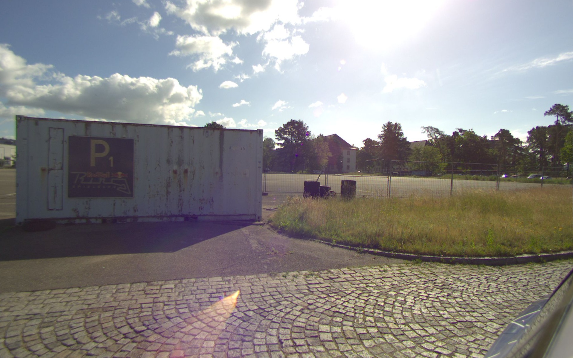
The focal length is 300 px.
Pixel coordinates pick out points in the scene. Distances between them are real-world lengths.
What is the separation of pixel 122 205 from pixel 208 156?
2543 mm

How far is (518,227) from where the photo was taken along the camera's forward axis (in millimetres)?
6785

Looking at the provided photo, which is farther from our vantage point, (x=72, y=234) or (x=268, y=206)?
(x=268, y=206)

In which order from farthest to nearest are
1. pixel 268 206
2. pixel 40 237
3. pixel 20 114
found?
pixel 268 206, pixel 20 114, pixel 40 237

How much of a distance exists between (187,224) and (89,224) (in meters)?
2.38

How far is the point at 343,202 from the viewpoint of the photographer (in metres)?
11.1

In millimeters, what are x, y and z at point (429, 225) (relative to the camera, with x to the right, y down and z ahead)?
(3271, 1058, 6588)

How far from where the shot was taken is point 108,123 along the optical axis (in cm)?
765

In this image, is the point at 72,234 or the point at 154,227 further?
the point at 154,227

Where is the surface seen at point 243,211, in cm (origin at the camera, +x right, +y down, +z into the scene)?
(-113, 101, 865)

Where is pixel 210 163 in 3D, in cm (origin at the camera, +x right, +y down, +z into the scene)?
(-203, -34, 835)

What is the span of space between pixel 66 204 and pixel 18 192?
3.36 ft

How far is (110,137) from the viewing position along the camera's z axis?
301 inches

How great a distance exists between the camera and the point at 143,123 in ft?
25.8

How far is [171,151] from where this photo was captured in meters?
8.07

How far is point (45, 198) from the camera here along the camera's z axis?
7.31 metres

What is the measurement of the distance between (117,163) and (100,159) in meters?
0.41

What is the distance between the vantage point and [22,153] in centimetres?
716

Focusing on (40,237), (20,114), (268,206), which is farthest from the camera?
(268,206)

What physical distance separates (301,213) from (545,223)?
629 centimetres

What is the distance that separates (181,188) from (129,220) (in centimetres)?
154

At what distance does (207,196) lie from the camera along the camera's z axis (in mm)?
8394

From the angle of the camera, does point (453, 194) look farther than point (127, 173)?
Yes
